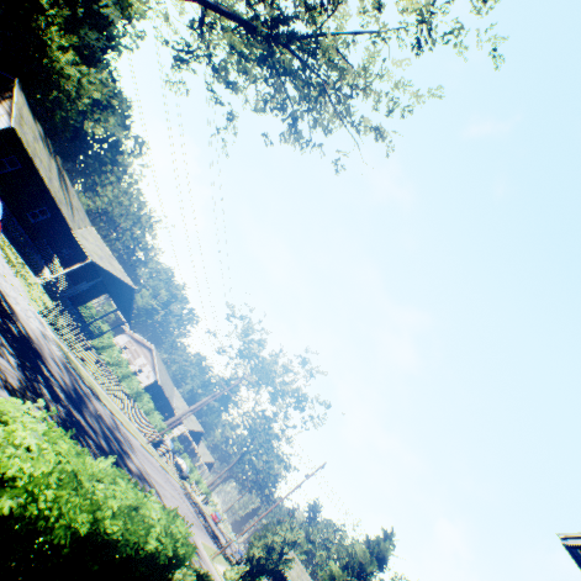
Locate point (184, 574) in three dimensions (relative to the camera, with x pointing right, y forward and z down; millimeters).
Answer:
(-3264, 11942, 8883)

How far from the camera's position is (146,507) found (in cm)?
658

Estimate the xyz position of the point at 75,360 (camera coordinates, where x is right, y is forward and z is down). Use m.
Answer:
(-13.39, 25.28, 4.55)

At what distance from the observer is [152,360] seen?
200ft

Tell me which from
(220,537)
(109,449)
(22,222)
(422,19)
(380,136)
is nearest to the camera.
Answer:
(422,19)

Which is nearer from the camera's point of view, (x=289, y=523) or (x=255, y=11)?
(x=255, y=11)

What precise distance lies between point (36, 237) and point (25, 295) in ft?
56.1

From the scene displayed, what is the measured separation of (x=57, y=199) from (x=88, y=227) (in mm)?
8985

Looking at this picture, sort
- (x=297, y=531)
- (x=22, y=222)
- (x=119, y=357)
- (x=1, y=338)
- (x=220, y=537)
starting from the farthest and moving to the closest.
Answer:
(x=220, y=537) > (x=119, y=357) > (x=22, y=222) > (x=297, y=531) > (x=1, y=338)

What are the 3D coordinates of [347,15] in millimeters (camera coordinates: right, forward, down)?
(2637, 18426, -12256)

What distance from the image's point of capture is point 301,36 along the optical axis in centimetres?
1757

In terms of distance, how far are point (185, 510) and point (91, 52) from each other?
243ft

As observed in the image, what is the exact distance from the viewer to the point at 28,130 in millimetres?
32414

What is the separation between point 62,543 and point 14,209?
1489 inches

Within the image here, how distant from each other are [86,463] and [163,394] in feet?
206

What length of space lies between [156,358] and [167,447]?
694 inches

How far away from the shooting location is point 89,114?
200ft

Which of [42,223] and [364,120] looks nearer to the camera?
[364,120]

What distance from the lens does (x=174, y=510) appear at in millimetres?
8819

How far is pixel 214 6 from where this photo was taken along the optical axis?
18.2 m

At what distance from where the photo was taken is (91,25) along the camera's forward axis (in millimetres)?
77056

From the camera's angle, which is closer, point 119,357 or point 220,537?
point 119,357

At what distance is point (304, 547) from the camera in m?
76.4
